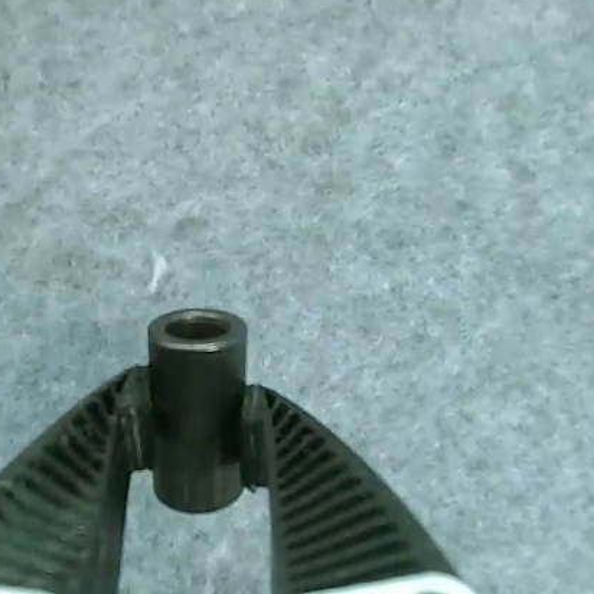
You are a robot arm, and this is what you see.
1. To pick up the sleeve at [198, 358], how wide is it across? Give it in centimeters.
1.6
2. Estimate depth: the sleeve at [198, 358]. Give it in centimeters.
11.4
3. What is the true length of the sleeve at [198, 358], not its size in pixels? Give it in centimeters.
3.8
